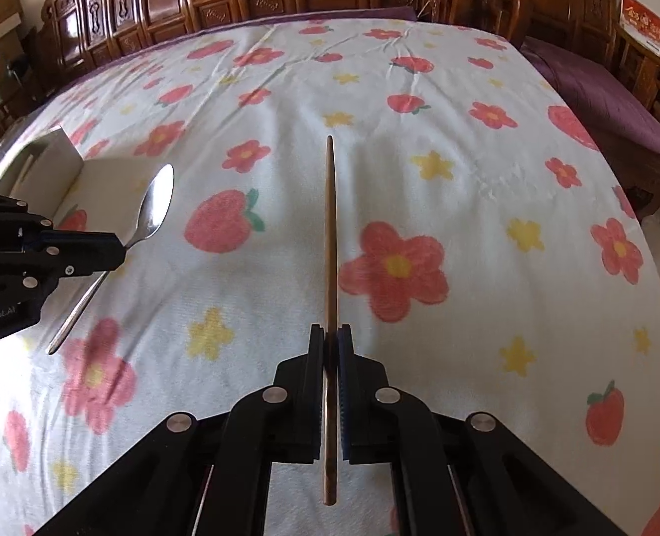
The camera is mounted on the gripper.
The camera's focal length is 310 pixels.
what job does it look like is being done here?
picking up or placing a chopstick
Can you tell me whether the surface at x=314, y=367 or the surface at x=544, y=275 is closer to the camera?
the surface at x=314, y=367
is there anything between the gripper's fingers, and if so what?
yes, a thin wooden stick that looks like a chopstick.
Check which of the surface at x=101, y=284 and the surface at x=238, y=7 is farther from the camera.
the surface at x=238, y=7
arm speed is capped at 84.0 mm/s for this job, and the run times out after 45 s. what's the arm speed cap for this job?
84.0 mm/s
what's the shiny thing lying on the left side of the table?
it's a metal spoon.
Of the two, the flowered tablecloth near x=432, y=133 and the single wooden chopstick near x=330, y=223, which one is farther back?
the flowered tablecloth
